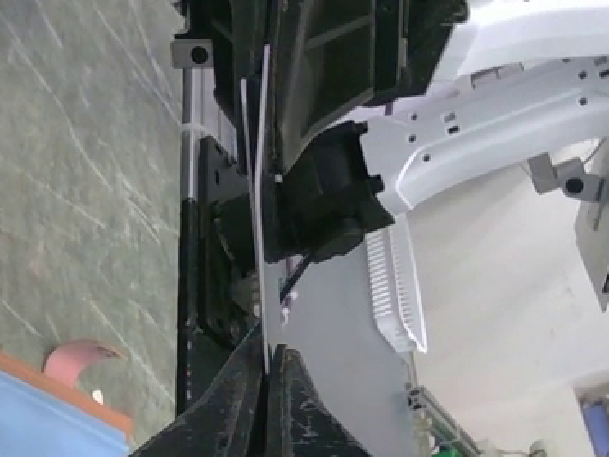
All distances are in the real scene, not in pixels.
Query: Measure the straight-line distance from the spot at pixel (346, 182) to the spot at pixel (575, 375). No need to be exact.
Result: 2037 mm
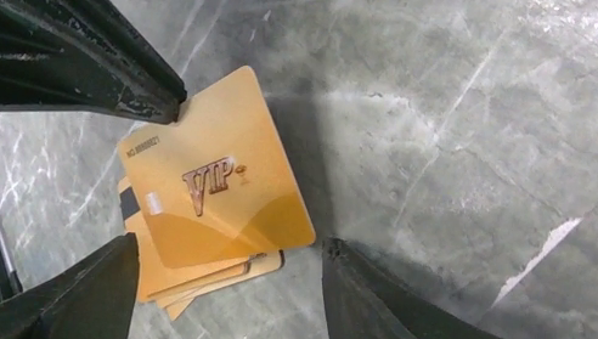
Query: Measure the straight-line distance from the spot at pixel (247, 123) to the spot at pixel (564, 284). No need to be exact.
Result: 88 mm
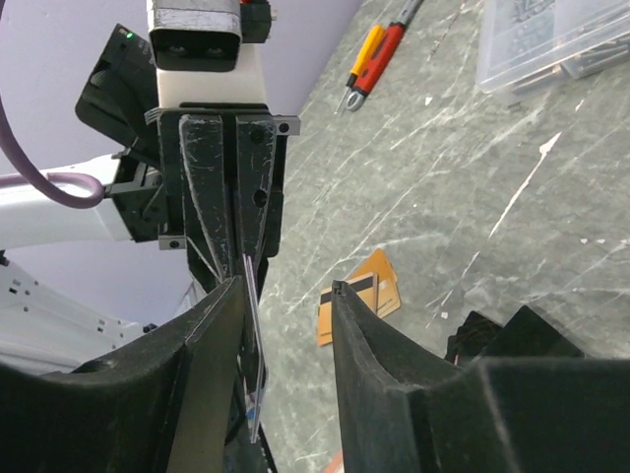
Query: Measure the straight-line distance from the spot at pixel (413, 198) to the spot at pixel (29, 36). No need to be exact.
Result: 601 mm
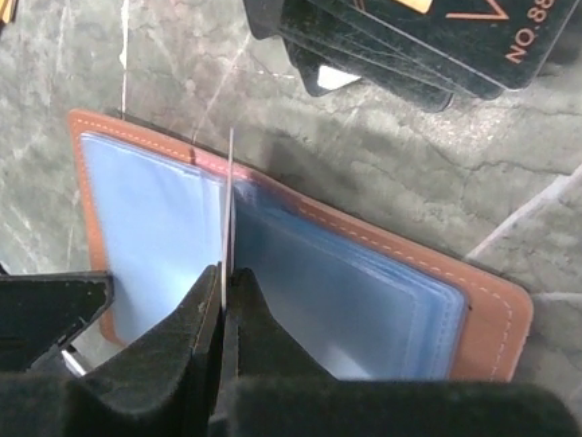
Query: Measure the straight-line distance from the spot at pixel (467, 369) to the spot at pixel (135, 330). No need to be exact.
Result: 146 mm
